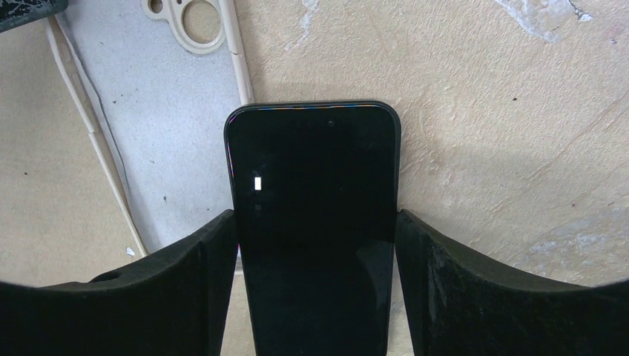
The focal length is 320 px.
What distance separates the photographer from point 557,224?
14.4 centimetres

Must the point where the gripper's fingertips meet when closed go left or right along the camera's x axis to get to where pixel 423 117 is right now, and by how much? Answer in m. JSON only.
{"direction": "right", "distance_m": 0.045}

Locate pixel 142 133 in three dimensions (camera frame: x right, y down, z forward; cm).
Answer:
(-8.7, -2.4, 15.5)

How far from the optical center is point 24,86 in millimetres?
154

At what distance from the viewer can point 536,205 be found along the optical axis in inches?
5.58

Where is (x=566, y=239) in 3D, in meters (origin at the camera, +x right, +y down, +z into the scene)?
(0.112, 0.025, 0.146)

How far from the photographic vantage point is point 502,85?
126 millimetres

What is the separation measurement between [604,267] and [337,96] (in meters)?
0.15

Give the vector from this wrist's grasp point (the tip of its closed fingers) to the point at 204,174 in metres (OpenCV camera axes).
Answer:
(-0.056, -0.020, 0.010)

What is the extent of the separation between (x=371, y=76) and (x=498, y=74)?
1.93 inches

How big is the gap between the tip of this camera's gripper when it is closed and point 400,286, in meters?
0.06

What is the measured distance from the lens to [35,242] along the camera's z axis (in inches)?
7.51

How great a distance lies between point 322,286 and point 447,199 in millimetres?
72

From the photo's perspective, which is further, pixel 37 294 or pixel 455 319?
pixel 455 319

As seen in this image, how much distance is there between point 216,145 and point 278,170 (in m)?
0.04

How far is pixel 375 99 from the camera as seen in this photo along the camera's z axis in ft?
0.44

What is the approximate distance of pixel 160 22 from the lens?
0.443 ft

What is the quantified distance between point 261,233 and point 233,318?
8.1cm

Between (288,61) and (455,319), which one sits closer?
(455,319)

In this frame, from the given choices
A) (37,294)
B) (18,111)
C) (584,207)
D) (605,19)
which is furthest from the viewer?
(18,111)

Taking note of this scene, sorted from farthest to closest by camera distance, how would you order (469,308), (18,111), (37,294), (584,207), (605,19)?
(18,111) > (584,207) > (605,19) > (469,308) > (37,294)

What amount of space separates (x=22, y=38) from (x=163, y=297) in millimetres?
153

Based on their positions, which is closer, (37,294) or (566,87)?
(37,294)

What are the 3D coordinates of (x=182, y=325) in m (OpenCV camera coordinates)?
(-0.037, 0.038, 0.086)

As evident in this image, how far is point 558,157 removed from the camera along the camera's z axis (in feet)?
0.44

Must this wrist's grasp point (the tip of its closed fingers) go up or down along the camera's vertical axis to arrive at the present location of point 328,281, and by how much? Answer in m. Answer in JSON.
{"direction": "down", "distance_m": 0.032}

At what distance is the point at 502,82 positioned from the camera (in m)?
0.13
